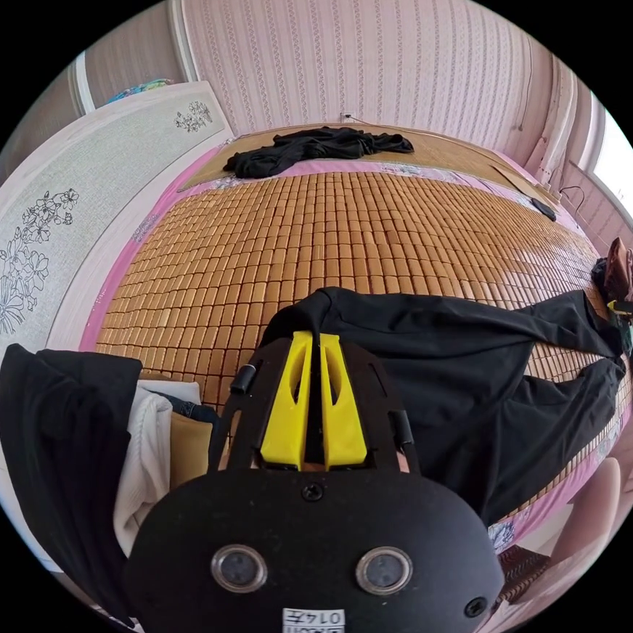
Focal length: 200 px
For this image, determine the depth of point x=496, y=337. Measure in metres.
0.256 metres
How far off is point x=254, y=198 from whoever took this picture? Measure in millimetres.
538 millimetres
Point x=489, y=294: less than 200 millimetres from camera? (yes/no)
no
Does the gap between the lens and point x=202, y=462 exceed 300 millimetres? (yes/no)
no
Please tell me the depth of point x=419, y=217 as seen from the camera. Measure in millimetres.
435 millimetres
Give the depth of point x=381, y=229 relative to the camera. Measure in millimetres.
408 millimetres
